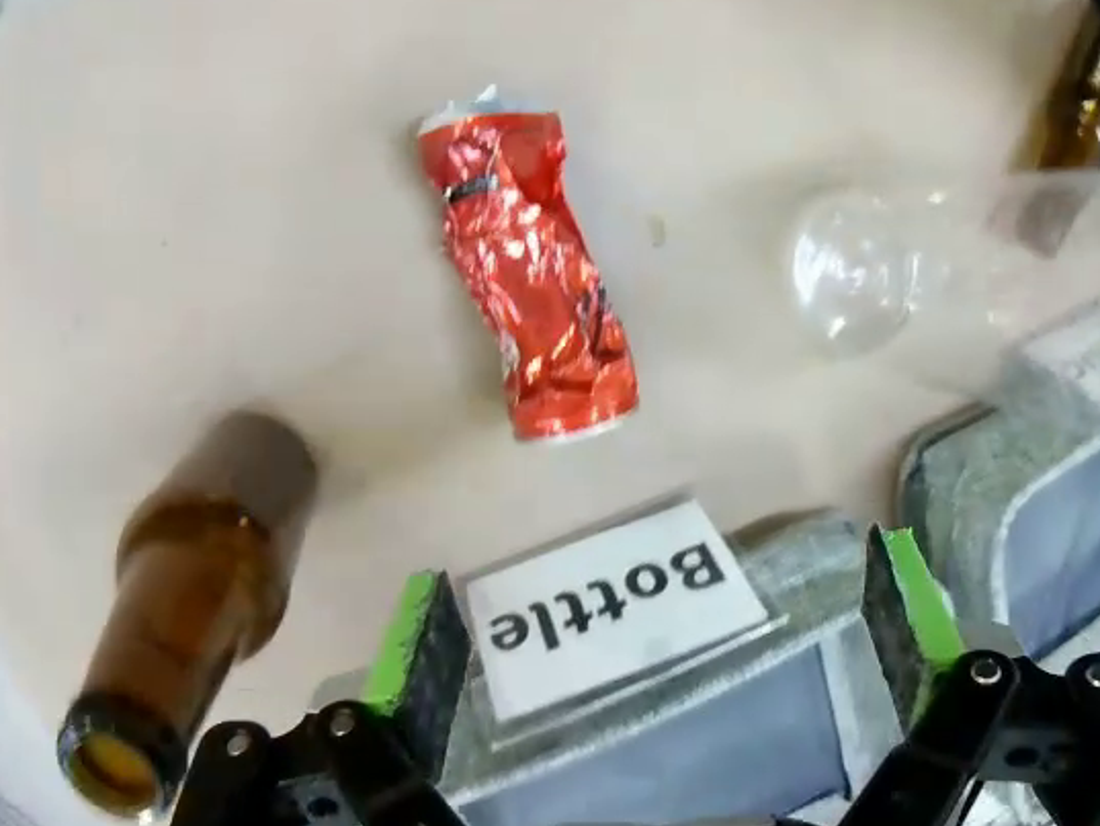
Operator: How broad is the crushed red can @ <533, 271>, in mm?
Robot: 47 millimeters.
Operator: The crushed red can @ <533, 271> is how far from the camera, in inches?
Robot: 10.4 inches.
